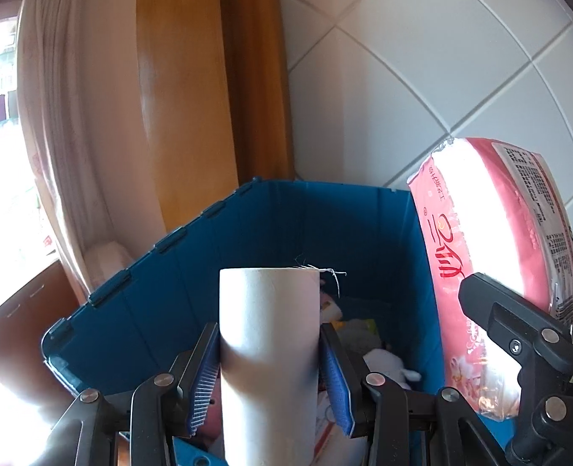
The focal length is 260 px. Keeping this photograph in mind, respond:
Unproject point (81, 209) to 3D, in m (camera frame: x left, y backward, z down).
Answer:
(0.993, -0.980, -0.145)

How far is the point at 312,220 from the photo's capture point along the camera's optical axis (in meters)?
0.627

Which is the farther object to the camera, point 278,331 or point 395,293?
point 395,293

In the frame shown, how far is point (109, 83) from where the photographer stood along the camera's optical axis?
2.771 ft

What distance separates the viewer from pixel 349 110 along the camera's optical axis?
2.092 feet

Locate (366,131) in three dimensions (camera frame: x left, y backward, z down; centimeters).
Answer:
(-21.8, -64.7, -27.9)

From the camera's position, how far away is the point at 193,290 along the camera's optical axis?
37.2 centimetres

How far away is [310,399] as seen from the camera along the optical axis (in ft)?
0.316

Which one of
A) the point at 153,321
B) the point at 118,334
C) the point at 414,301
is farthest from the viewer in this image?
the point at 414,301

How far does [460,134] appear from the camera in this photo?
555 millimetres

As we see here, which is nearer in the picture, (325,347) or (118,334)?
(325,347)

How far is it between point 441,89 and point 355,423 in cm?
75.4

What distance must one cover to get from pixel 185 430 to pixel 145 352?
0.279 m

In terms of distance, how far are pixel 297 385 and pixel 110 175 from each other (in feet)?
4.408

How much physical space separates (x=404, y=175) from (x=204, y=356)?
71.1 centimetres

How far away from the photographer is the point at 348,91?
2.016ft

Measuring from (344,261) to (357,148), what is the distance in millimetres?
312

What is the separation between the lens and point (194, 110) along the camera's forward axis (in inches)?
23.70

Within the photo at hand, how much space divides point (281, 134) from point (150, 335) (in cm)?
53.0

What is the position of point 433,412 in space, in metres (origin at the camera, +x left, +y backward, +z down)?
(-0.049, -0.059, 0.055)

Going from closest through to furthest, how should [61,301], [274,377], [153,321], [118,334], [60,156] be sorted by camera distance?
[274,377]
[118,334]
[153,321]
[60,156]
[61,301]

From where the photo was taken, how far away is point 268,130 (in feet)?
2.047

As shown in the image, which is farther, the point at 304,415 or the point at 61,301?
the point at 61,301
